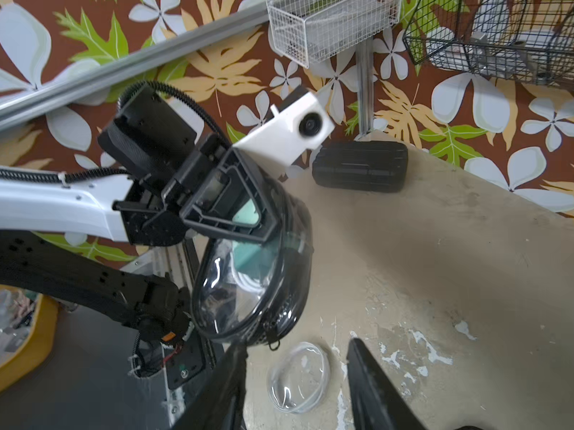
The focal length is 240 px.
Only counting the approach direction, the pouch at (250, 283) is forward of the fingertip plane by 5.0 cm.
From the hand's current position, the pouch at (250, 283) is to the left.
